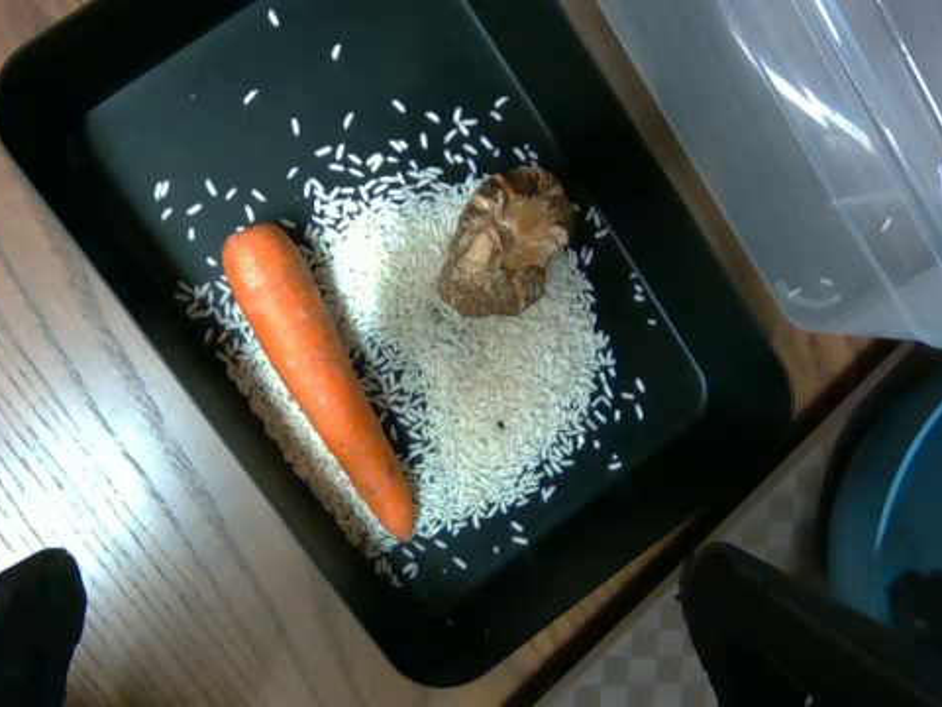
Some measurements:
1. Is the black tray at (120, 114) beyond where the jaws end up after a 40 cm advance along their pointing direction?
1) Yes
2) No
2
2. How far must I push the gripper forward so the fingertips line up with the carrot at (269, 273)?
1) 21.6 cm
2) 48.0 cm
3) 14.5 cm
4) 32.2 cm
3
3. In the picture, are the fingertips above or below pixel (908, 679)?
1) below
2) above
2
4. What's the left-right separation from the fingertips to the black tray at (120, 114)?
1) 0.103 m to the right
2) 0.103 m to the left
2
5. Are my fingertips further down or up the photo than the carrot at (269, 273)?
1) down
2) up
1
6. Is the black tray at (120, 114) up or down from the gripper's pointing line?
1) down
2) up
2
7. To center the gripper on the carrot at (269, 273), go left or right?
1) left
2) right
1
